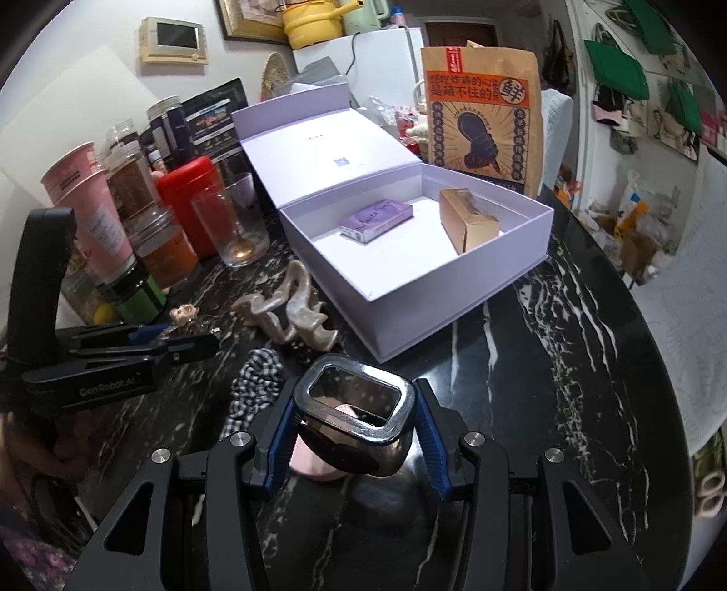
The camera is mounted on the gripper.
[INFO] nearest to cam (the spot at <177, 338>|the spot at <459, 115>): The spot at <177, 338>.
[INFO] farther from lens, the spot at <314, 204> or the spot at <125, 394>: The spot at <314, 204>.
[INFO] deeper of the spot at <151, 278> and the brown snack bag seen at <482, 105>: The spot at <151, 278>.
[INFO] line length the spot at <123, 279> to the brown snack bag seen at <482, 105>: 497 mm.
[INFO] distance from camera to the spot at <460, 389>: 174 mm.
[INFO] the spot at <123, 279> z-depth: 256 mm.
